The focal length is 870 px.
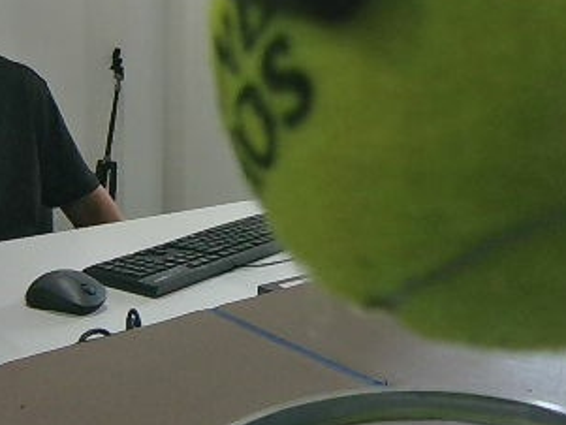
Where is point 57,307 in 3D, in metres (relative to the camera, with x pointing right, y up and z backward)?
(-0.277, -0.116, -1.121)

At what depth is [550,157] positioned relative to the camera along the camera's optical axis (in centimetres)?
10.8

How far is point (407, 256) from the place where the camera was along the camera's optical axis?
0.399 ft

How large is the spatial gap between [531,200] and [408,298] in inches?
0.97

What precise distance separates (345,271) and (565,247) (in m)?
0.031

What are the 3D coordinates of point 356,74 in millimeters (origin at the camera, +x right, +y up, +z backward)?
(9, 17, -108)

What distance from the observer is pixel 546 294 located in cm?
12.3

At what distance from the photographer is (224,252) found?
1.323 m

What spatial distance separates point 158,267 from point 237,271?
11.6cm

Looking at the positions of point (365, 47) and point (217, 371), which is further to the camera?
point (217, 371)

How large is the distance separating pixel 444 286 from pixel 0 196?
4.959 ft

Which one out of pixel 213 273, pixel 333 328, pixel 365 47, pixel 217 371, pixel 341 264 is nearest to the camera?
pixel 365 47

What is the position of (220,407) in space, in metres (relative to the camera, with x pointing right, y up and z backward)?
(-0.043, -0.135, -0.632)

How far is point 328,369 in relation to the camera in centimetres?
69.9

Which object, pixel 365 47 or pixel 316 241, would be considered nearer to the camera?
pixel 365 47

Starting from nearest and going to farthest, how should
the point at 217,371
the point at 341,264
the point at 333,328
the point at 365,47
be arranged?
the point at 365,47, the point at 341,264, the point at 217,371, the point at 333,328

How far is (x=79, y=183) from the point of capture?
1670 millimetres

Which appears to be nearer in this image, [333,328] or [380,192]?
[380,192]

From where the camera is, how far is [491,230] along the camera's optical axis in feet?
0.382

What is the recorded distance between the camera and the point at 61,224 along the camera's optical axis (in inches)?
68.20

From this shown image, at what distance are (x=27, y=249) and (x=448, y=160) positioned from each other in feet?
4.415

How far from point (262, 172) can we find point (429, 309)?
0.105 feet

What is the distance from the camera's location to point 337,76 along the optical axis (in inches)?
4.32
